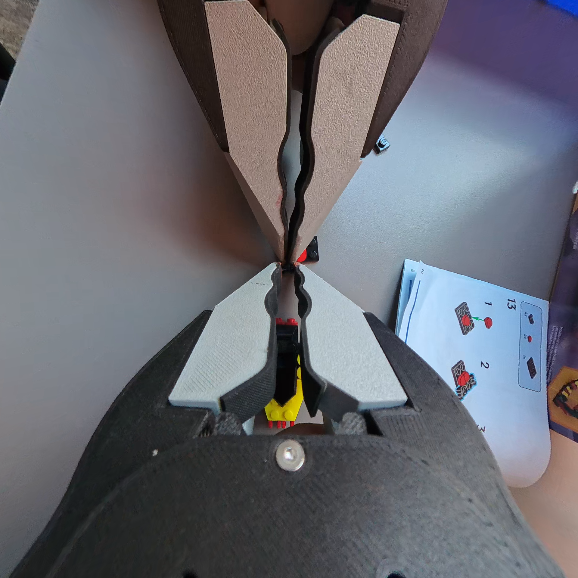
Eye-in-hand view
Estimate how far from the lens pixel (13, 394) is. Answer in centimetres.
Somewhere near 14.9 cm.

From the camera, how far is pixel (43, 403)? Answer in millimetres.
Looks like 150 mm.

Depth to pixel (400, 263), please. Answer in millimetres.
It's 161 mm away.

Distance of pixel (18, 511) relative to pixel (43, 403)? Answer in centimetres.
Estimated: 6.7 cm.

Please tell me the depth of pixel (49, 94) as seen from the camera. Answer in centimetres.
Looks like 15.1 cm.

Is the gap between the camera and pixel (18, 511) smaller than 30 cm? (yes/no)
Yes

